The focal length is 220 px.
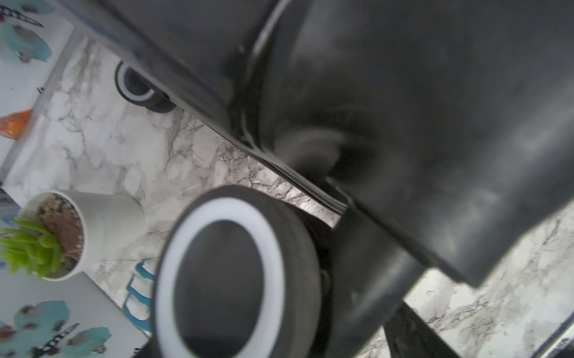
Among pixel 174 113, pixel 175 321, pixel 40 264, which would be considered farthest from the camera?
pixel 174 113

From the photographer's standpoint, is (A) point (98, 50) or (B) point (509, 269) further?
(A) point (98, 50)

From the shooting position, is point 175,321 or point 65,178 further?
point 65,178

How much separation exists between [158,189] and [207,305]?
0.304m

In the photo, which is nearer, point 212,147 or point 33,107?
point 212,147

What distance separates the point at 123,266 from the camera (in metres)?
0.321

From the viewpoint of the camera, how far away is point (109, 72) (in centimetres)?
31.5

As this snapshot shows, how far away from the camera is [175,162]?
30.1 cm

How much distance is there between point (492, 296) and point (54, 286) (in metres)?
0.589

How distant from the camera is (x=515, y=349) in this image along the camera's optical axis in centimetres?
24.4

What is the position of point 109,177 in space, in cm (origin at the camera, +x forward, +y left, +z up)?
(31.8, 25.7, 0.2)

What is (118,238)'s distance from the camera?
0.268 metres

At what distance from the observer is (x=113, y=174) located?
317mm

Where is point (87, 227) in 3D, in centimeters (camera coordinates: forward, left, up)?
(22.7, 20.7, -4.7)

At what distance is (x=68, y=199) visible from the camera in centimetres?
23.8

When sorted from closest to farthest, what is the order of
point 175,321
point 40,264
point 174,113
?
point 175,321
point 40,264
point 174,113

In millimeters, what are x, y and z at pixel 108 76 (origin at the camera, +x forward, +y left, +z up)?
(315, 255, 138)

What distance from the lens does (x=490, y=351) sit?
0.248 meters

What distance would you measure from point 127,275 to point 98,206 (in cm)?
12.8

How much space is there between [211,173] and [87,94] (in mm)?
223

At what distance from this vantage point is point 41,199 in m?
0.238

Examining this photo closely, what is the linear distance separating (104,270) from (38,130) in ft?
0.738

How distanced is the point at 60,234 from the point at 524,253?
512 mm
